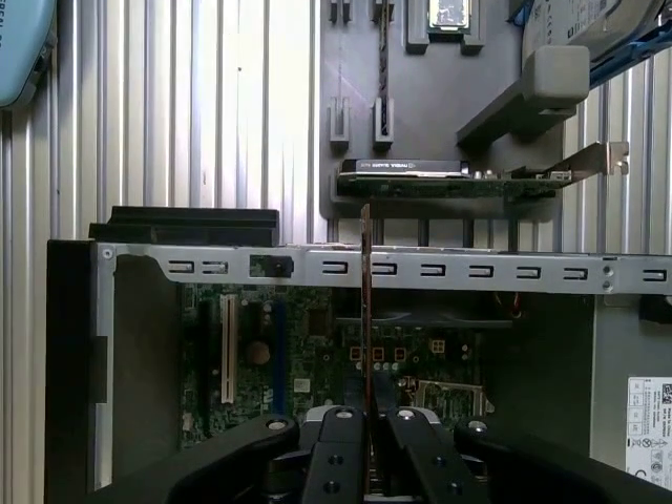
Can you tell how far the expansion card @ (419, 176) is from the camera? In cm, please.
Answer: 28
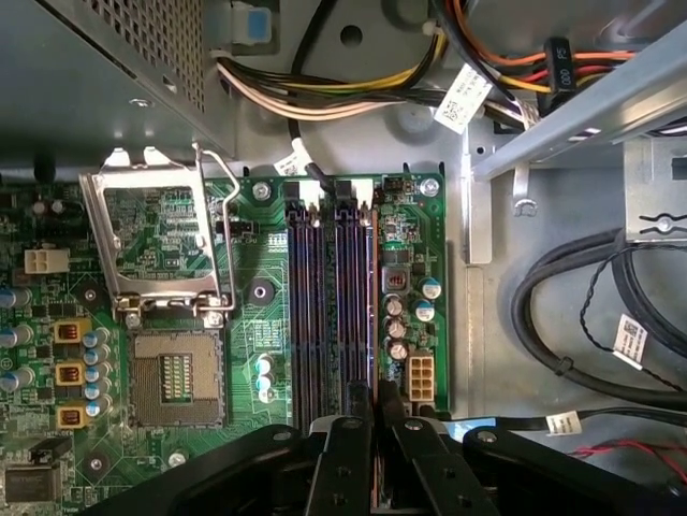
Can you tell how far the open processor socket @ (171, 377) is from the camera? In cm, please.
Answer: 18
